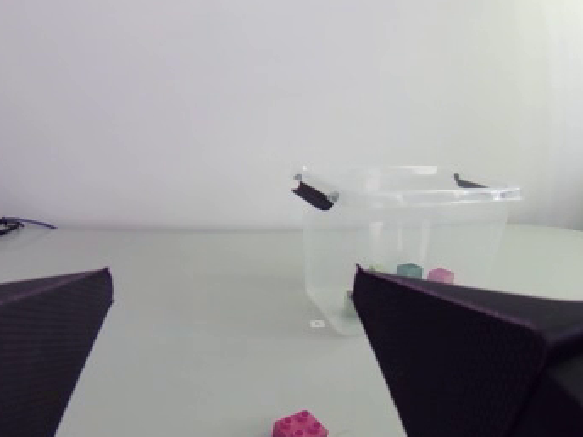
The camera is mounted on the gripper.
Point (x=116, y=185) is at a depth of 0.731 m.
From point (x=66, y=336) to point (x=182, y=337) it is 0.365 m.
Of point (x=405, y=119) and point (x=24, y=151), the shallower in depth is point (x=24, y=151).
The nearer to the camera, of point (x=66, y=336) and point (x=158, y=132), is point (x=66, y=336).
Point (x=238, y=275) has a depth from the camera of 0.597 m.
